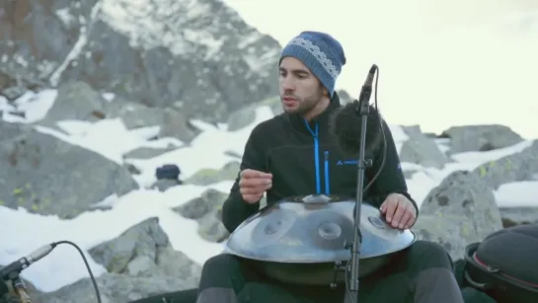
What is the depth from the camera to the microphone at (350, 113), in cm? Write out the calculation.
Edge pixels: (370, 68), (376, 152)
True size across the view ≈ 24.1 cm
Size in the image = √((376 − 370)² + (152 − 68)²) = 84 px
Focal length ≈ 640 px
Distance = focal length × true size / size in the image = 640 × 24.1 / 84 = 183.6 cm
